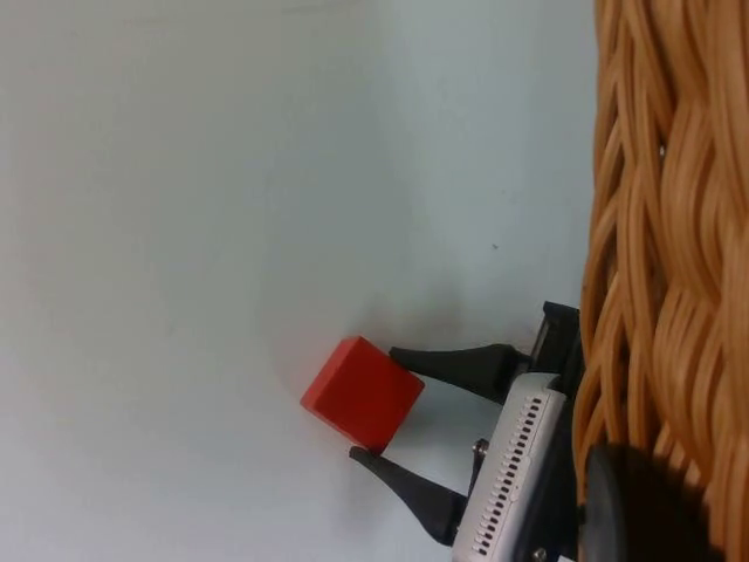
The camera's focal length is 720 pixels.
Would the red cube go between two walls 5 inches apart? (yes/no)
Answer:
yes
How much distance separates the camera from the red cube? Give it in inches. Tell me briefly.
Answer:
Approximately 15.5 inches.
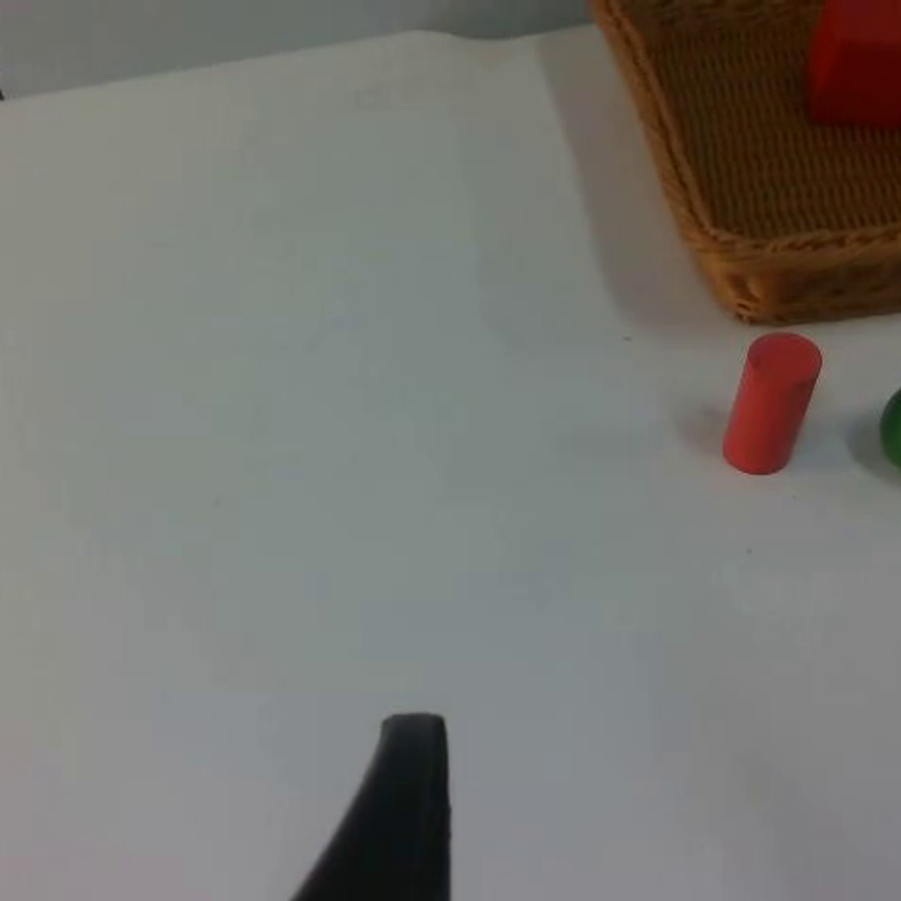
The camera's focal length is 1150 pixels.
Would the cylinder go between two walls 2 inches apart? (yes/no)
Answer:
yes
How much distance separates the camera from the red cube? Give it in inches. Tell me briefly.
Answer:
Approximately 24.6 inches.
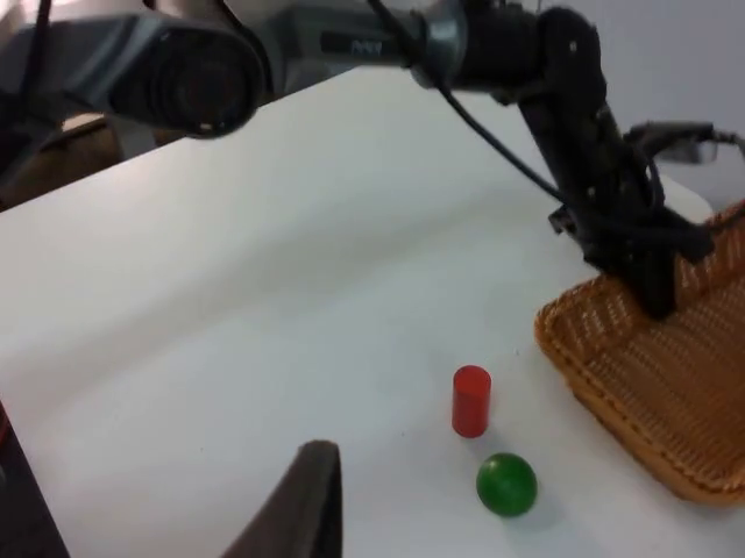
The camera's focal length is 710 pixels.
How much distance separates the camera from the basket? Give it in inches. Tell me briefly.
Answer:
Approximately 23.4 inches.
